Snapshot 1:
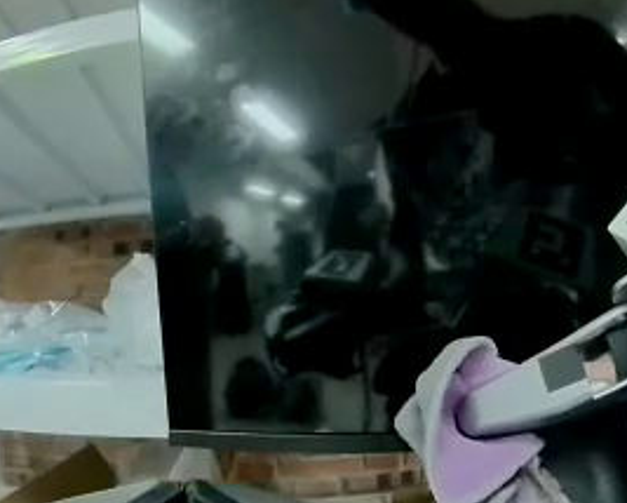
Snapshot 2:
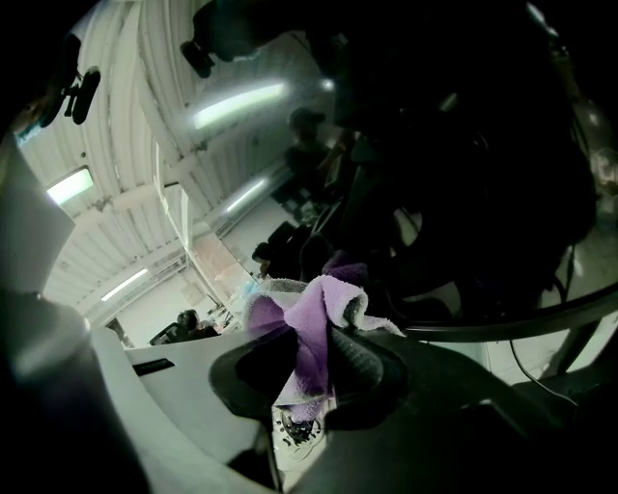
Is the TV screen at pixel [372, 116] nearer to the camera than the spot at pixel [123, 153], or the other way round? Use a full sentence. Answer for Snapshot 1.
Comparing the spot at pixel [123, 153] with the TV screen at pixel [372, 116], the nearer to the camera is the TV screen at pixel [372, 116].
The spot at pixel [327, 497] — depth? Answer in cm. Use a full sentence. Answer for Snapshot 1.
The distance from the camera to the spot at pixel [327, 497] is 94.6 cm.
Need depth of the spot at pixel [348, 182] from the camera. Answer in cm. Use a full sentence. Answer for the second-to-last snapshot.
From where the picture was taken, the spot at pixel [348, 182] is about 26.7 cm away.
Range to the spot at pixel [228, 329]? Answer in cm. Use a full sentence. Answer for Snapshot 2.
The estimated depth of the spot at pixel [228, 329] from the camera is 181.8 cm.
